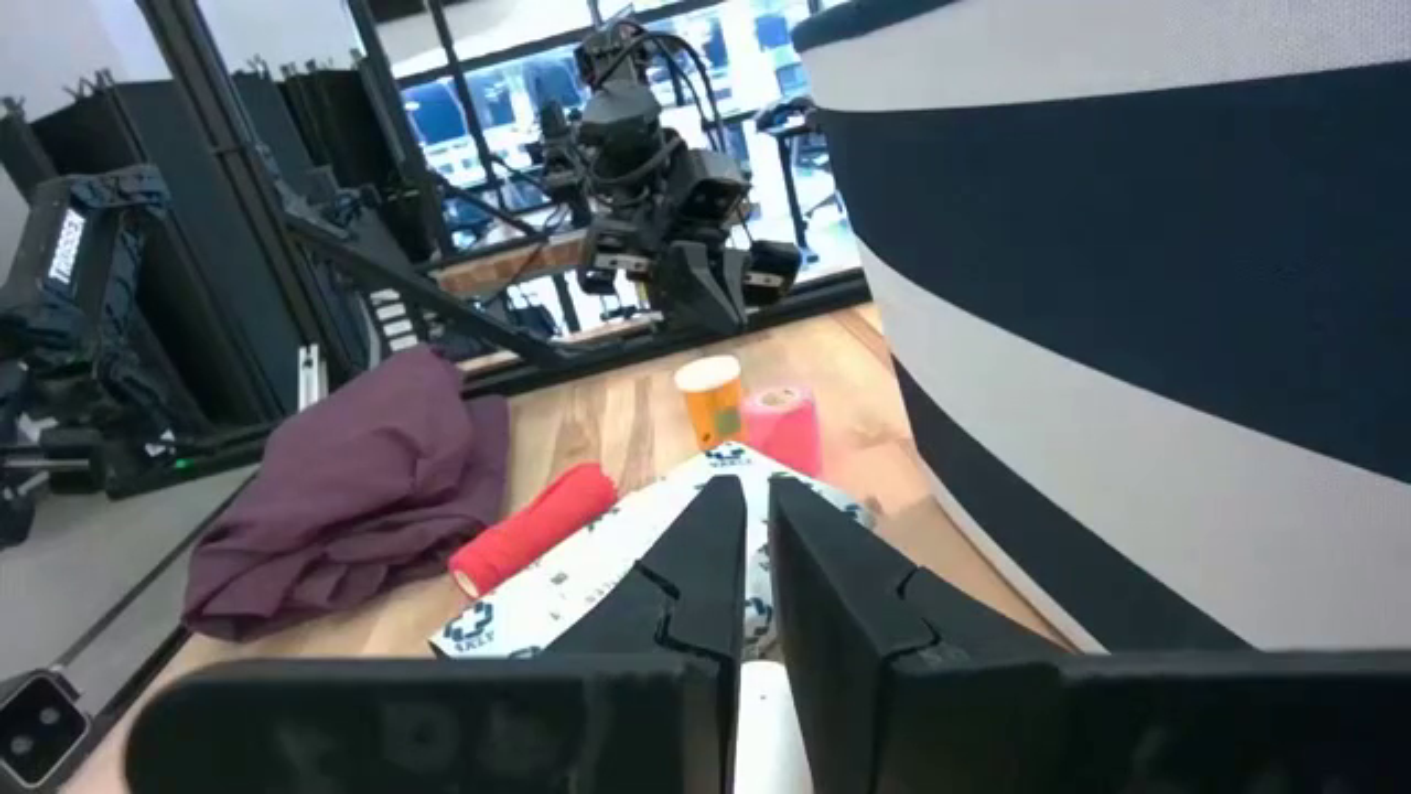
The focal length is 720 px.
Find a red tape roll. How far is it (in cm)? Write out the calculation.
Pixel: (576, 499)
Edges: (457, 579), (606, 477)
Apparent size = √((606 - 457)² + (579 - 477)²) = 181 px
True size ≈ 10.7 cm
Depth = focal length · true size / apparent size = 720 · 10.7 / 181 = 42.6 cm
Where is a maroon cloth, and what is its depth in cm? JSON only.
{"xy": [375, 492], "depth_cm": 45.0}
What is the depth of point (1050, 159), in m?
0.167
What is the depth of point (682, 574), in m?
0.073
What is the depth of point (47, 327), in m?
0.650
